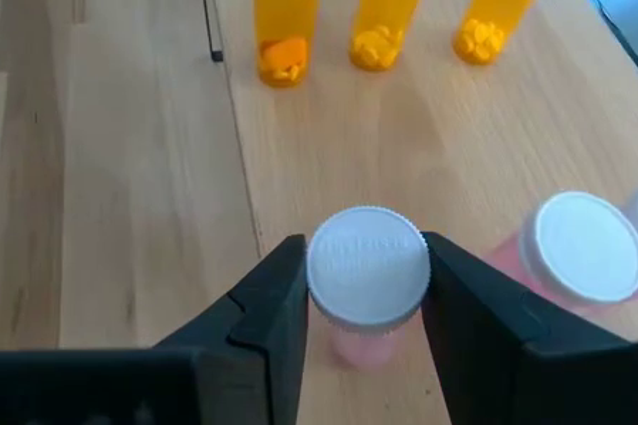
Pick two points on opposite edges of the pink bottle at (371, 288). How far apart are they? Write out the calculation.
True size ≈ 2.4 cm
Endpoints: (307, 256), (415, 310)
Size in pixels = √((415 − 307)² + (310 − 256)²) = 121 px
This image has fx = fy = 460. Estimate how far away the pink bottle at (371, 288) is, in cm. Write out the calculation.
Distance = focal length × true size / size in pixels = 460 × 2.4 / 121 = 9.1 cm
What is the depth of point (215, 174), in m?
0.334
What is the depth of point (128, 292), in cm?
28.7
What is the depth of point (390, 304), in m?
0.089
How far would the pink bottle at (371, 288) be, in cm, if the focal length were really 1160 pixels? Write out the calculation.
Distance = focal length × true size / size in pixels = 1160 × 2.4 / 121 = 23.0 cm
